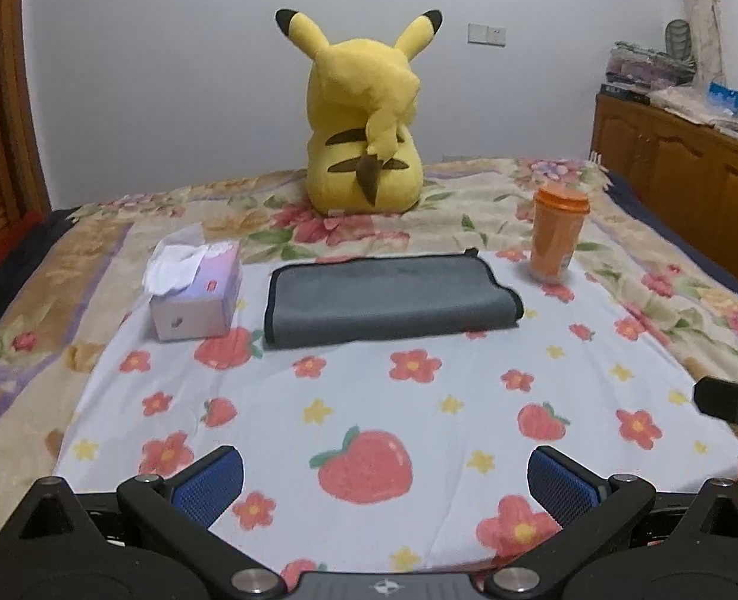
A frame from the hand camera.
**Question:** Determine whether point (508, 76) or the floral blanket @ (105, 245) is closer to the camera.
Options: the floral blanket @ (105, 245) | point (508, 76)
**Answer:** the floral blanket @ (105, 245)

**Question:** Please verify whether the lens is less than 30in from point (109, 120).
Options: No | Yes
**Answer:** No

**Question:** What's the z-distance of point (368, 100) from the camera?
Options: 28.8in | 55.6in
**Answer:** 28.8in

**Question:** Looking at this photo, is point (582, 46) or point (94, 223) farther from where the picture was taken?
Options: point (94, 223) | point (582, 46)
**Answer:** point (582, 46)

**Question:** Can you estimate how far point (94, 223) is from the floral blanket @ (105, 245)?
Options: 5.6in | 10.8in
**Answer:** 5.6in

